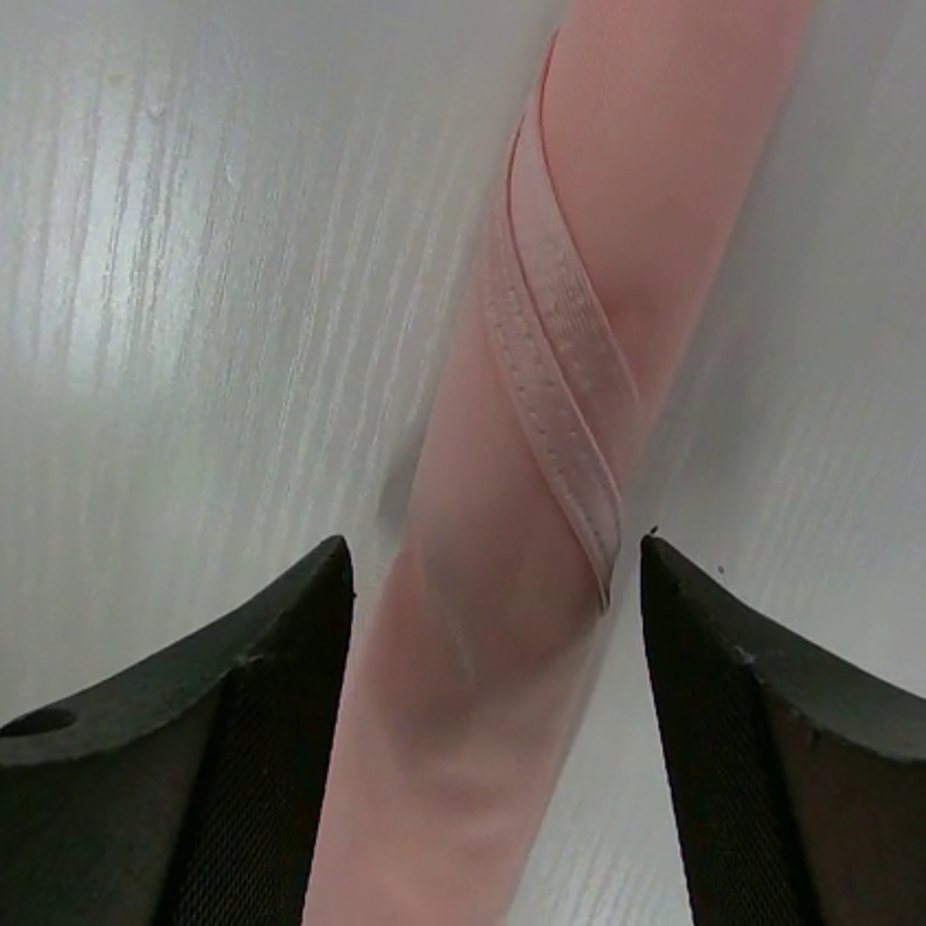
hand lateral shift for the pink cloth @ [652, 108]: Right 0.023 metres.
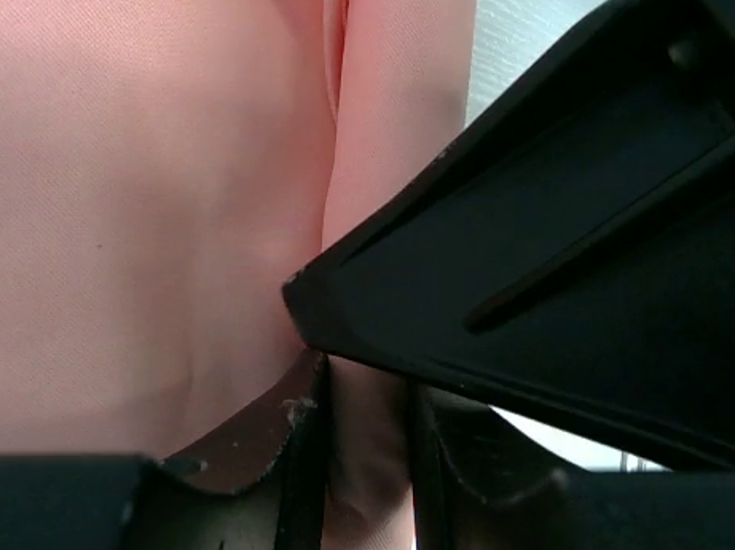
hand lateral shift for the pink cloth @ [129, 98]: Left 0.043 metres.
